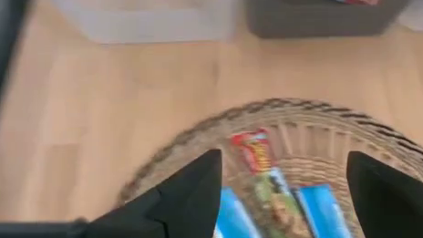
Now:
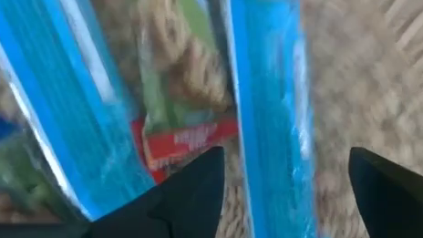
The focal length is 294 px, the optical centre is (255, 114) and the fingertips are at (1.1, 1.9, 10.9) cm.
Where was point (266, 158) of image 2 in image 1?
out of view
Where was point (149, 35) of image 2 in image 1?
[270, 213]
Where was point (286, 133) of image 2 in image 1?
out of view
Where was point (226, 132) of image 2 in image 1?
out of view
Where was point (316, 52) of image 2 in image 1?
[343, 205]
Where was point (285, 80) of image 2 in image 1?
[334, 220]
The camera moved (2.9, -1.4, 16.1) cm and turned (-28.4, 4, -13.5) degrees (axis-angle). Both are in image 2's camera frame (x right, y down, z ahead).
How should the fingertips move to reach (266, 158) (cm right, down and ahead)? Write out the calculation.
In image 1: out of view, so can't triangulate
Depth by eye ≈ 11.6 cm
Right of the camera = (x − centre x) × depth / focal length = (266 − 255) × 11.6 / 294 = 0.4 cm
Down from the camera = (y − centre y) × depth / focal length = (158 − 114) × 11.6 / 294 = 1.7 cm
Offset = (right, down, depth) − fingertips = (0.4, 1.7, 11.6) − (1.1, 1.9, 10.9) = (-0.7, -0.2, 0.7) cm
Is that point where the fingertips would close? maybe
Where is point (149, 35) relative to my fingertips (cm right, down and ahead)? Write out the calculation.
In image 1: (270, 213)
Lens distortion: small
With the camera's turn undone = (270, 213) rotated by (28.4, -4, 13.5) degrees = (243, 63)
Parallax in x = 243 − 149 = 94 px
Pixels from centre = 243 − 255 = -12 px
Depth = (focal length × move right − pixels from centre × move ahead) / parallax = (294 × 2.9 − (-12) × 16.1) / 94 = (852.6 − (-193.2)) / 94 = 1045.8 / 94 = 11.1 cm
Right of the camera = (x − centre x) × depth / focal length = (149 − 255) × 11.1 / 294 = -4.0 cm
Down from the camera = (y − centre y) × depth / focal length = (35 − 114) × 11.1 / 294 = -3.0 cm
Offset = (right, down, depth) − fingertips = (-4.0, -3.0, 11.1) − (1.1, 1.9, 10.9) = (-5.1, -4.9, 0.2) cm
Is that point where the fingertips would close? no
